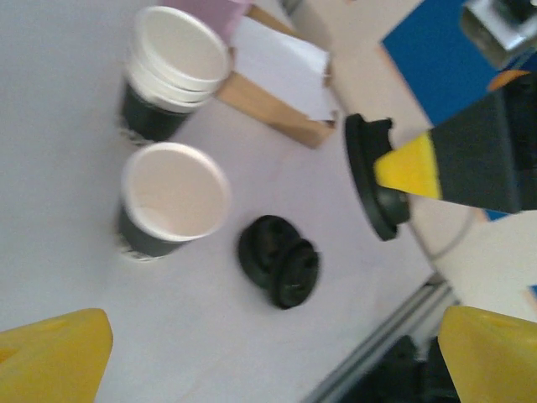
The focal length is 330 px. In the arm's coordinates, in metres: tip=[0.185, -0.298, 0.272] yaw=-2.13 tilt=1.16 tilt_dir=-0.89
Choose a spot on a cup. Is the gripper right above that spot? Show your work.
Cup: at (176, 195)
Where the gripper would land: (87, 389)
Offset right in the picture ≈ 0.017 m
Offset up in the picture ≈ 0.149 m
Picture right, in the arm's axes = (cos(yaw), sin(yaw)) = (cos(-2.13), sin(-2.13)) = (-0.531, -0.848)
Picture up, in the arm's axes = (-sin(yaw), cos(yaw)) = (0.848, -0.531)
Move = offset right * picture right + offset up * picture up = 0.017 * (-0.531, -0.848) + 0.149 * (0.848, -0.531) = (0.117, -0.094) m
New position = tip + move = (0.185, -0.298) + (0.117, -0.094) = (0.302, -0.392) m
Distance to move = sqrt(0.117^2 + (-0.094)^2) = 0.150 m
Lined up (within 0.02 m)? 0.150 >= 0.02, so no
